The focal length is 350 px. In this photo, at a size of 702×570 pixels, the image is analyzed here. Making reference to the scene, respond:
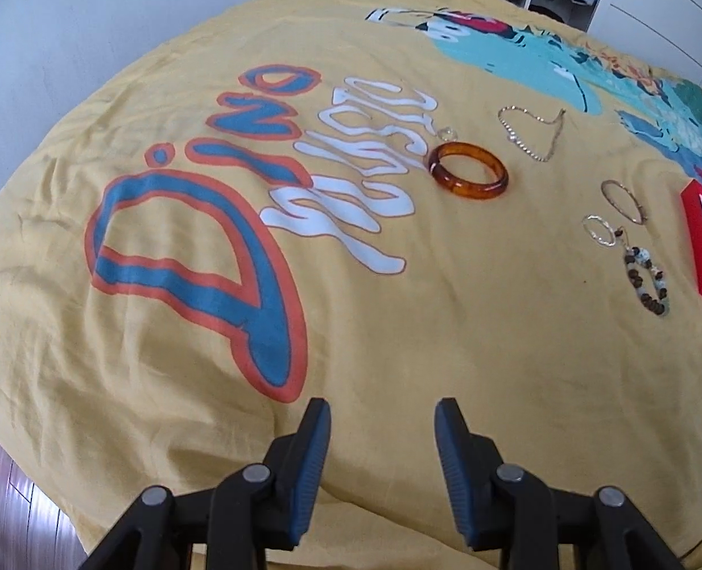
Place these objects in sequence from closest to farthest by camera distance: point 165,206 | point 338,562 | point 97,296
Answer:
1. point 338,562
2. point 97,296
3. point 165,206

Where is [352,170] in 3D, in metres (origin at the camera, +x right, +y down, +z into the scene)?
(0.000, -0.092, 0.272)

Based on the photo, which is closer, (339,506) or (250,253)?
(339,506)

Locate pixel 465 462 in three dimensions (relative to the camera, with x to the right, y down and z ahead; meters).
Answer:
(0.028, 0.044, 0.076)

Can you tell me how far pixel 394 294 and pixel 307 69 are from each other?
347mm

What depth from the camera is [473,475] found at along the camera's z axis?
0.071 metres

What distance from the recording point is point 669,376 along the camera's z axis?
0.192 metres

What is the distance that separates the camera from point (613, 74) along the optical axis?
0.593 meters

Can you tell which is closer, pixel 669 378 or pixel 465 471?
pixel 465 471

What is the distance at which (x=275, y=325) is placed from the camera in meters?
0.200

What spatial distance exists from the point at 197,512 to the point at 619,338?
28.7cm

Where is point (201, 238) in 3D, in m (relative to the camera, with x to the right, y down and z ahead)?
(-0.107, -0.035, 0.232)

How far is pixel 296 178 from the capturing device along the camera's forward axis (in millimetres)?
263

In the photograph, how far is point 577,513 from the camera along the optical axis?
5.3 cm

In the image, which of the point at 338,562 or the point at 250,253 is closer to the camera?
the point at 338,562

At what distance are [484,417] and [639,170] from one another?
432 millimetres

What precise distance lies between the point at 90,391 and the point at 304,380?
0.150m

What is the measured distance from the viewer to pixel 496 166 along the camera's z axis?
0.300 meters

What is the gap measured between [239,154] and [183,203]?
0.211ft

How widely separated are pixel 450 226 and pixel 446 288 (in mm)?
59

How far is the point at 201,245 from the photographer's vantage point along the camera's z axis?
0.748 ft

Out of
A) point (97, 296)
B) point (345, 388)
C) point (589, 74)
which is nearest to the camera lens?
point (345, 388)

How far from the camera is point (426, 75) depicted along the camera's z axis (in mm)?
401
